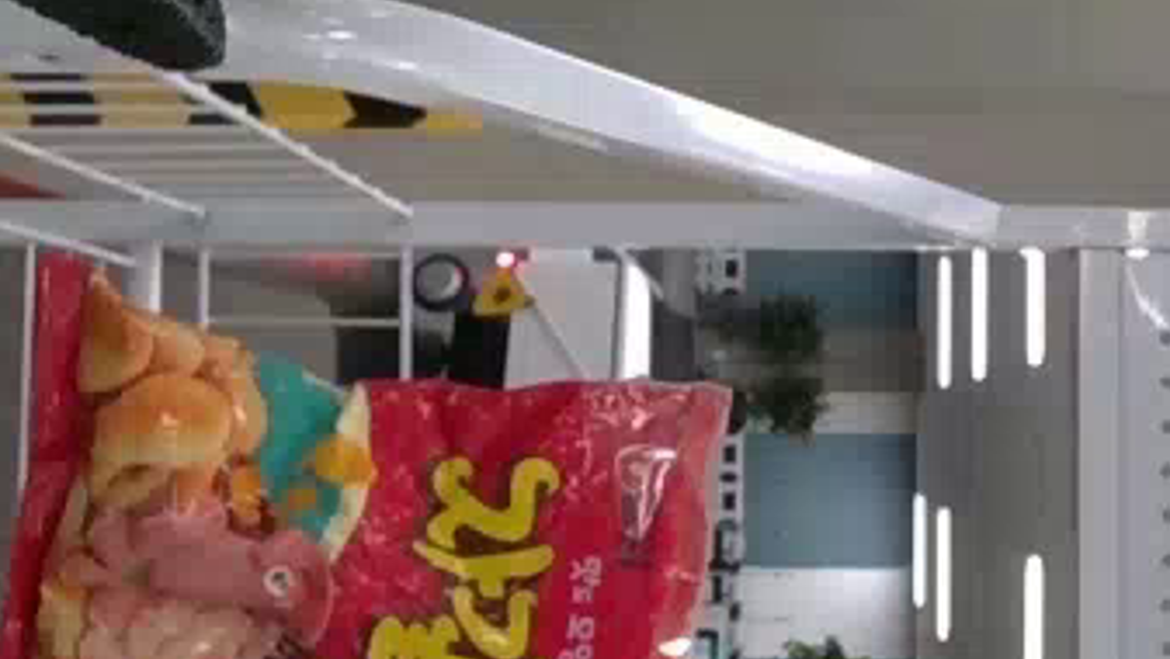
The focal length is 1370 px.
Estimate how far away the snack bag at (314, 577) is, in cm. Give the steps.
Physical size ~ 19.9 cm
Edges: (19, 521), (660, 644)
Apparent size = sqrt((660 - 19)**2 + (644 - 521)**2) = 653 px
Depth = focal length * physical size / apparent size = 1370 * 19.9 / 653 = 41.8 cm
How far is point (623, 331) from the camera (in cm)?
403.4
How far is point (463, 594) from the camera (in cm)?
41.6
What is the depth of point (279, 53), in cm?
25.2
